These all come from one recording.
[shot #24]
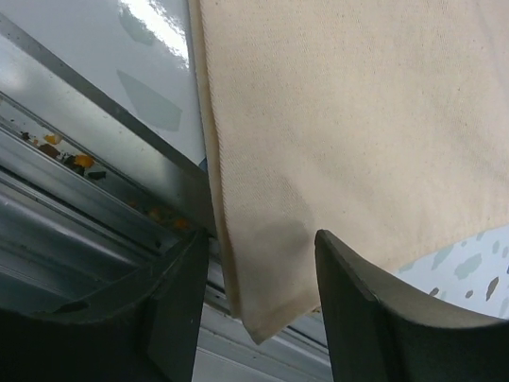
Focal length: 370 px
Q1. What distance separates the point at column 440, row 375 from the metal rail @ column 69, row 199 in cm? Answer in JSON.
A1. {"estimate_cm": 10.9}

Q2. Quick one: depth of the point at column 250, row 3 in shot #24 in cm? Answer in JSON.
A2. {"estimate_cm": 12.1}

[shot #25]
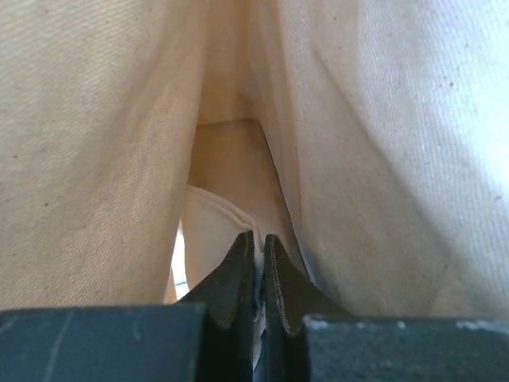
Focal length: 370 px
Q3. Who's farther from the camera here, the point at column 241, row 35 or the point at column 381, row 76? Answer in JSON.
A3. {"estimate": "point at column 241, row 35"}

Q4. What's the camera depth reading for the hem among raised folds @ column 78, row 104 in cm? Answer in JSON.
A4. {"estimate_cm": 8.3}

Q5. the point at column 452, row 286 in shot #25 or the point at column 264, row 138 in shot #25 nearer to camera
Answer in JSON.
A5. {"estimate": "point at column 452, row 286 in shot #25"}

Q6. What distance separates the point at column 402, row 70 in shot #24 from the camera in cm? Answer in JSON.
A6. {"estimate_cm": 16.0}

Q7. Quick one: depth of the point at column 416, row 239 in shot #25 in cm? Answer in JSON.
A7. {"estimate_cm": 7.1}

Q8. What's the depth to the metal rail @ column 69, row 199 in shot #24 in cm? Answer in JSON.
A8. {"estimate_cm": 11.7}

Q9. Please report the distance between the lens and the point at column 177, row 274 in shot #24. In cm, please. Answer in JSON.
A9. {"estimate_cm": 9.8}

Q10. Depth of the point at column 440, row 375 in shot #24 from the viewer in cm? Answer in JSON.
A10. {"estimate_cm": 5.0}

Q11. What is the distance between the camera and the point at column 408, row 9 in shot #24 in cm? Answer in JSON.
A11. {"estimate_cm": 15.0}

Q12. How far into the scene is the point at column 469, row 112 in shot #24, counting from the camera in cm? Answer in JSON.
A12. {"estimate_cm": 18.8}

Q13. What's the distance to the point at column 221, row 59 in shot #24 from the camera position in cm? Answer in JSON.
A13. {"estimate_cm": 12.3}

